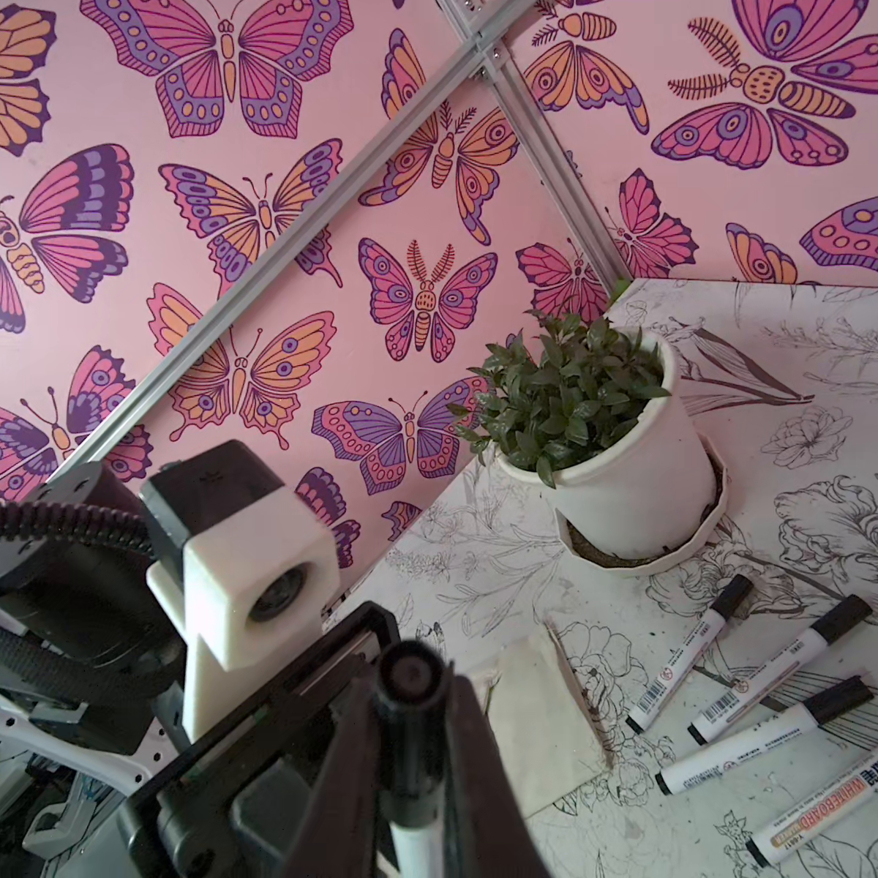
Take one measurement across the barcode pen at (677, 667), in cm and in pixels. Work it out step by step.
Actual span ≈ 13.6 cm
Opposite edges: (632, 728), (745, 577)
Span in the image = √((745 − 632)² + (728 − 577)²) = 189 px
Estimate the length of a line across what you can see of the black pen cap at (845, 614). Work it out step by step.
Actual span ≈ 3.5 cm
Opposite edges: (820, 635), (864, 600)
Span in the image = √((864 − 820)² + (635 − 600)²) = 56 px
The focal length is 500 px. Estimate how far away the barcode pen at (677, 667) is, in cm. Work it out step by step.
Depth = focal length × actual span ÷ span in the image = 500 × 13.6 ÷ 189 = 36.0 cm
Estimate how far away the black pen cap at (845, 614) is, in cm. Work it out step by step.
Depth = focal length × actual span ÷ span in the image = 500 × 3.5 ÷ 56 = 31.2 cm
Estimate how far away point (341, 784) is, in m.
0.069
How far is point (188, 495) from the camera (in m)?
0.125
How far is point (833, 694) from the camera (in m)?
0.301
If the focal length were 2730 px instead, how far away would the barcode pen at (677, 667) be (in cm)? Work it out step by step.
Depth = focal length × actual span ÷ span in the image = 2730 × 13.6 ÷ 189 = 196.4 cm
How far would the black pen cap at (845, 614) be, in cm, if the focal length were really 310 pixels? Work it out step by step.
Depth = focal length × actual span ÷ span in the image = 310 × 3.5 ÷ 56 = 19.4 cm
